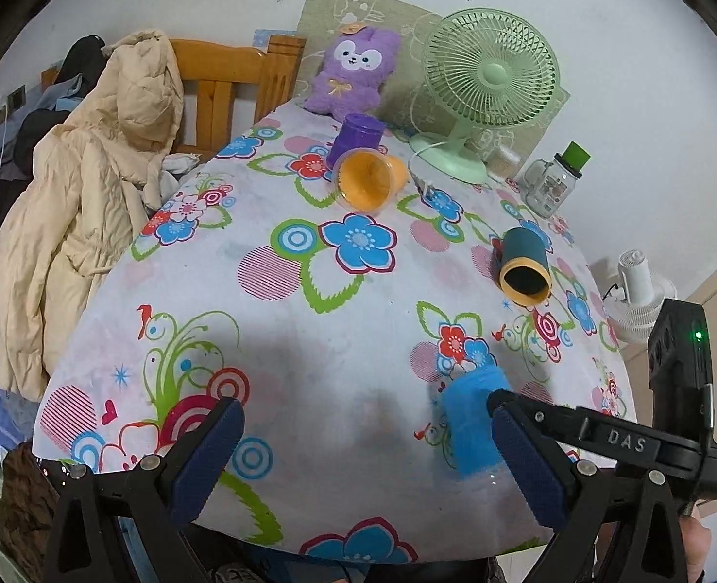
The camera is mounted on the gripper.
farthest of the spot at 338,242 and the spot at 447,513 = spot at 338,242
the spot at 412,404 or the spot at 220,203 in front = spot at 412,404
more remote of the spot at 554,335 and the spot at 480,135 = spot at 480,135
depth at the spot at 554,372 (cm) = 28.5
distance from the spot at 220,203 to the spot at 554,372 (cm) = 42.1
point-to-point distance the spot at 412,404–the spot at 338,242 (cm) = 17.1
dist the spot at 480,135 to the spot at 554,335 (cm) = 49.2
